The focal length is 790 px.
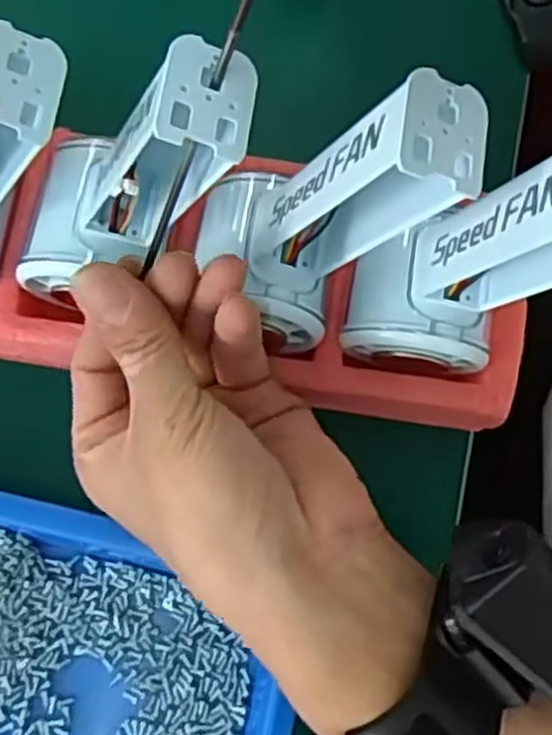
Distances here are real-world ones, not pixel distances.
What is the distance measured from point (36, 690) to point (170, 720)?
2.07 inches

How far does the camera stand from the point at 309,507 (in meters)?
0.252

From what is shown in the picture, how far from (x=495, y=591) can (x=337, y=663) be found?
2.01 inches

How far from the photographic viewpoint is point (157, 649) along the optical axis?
31.9 centimetres

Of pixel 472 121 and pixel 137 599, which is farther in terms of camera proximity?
pixel 137 599

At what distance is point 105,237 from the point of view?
284 millimetres

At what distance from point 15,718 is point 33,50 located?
0.801ft

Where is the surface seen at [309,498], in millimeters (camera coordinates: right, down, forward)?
(10, 41, 254)

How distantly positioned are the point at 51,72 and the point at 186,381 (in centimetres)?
10.0

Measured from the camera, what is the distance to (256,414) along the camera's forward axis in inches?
11.09

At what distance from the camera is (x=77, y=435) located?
27.6 cm

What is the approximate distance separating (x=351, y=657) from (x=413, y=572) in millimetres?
35

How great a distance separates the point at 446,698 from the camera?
25.1cm

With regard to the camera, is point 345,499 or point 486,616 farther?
point 345,499

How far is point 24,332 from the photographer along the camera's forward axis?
30.4cm

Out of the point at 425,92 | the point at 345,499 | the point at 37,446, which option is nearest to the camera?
the point at 425,92

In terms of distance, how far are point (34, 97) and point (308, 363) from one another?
145mm

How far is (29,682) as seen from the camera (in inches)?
12.36

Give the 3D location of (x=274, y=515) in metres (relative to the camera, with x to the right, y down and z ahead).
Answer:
(-0.001, 0.044, 0.242)

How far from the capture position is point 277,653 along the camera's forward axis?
0.244 m

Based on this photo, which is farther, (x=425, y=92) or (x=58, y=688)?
(x=58, y=688)

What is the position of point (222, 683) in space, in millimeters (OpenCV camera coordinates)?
(-21, 122, 318)

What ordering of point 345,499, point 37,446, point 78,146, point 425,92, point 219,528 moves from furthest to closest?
point 37,446
point 78,146
point 345,499
point 219,528
point 425,92
